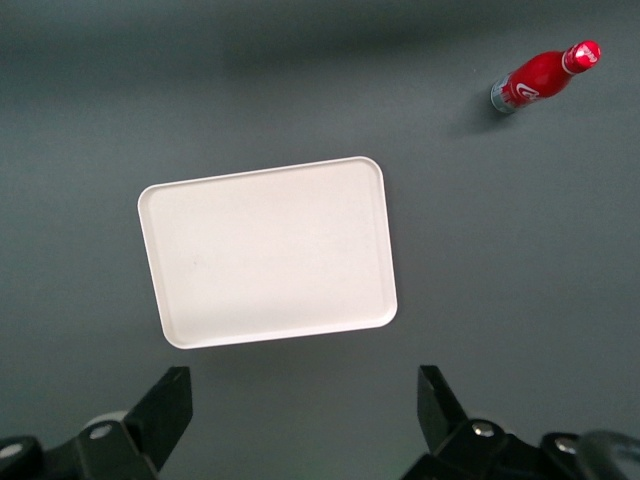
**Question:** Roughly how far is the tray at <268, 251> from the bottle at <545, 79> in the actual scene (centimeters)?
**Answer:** The distance is about 42.9 cm.

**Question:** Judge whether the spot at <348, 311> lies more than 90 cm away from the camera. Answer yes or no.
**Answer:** no

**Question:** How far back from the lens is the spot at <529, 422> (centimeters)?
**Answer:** 63.5 cm from the camera.

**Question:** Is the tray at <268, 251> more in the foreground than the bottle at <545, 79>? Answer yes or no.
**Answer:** no

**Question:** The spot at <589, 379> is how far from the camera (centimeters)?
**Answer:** Its depth is about 62.2 cm.

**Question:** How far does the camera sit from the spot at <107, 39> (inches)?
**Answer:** 22.2 in.

